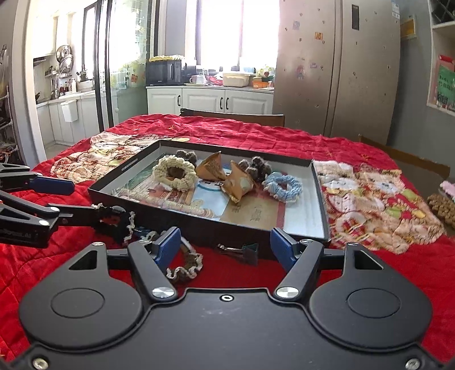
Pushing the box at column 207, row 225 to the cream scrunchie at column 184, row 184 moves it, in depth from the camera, farther
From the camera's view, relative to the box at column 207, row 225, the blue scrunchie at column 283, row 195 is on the right.
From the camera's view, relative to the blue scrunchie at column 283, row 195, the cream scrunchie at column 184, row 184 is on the left.
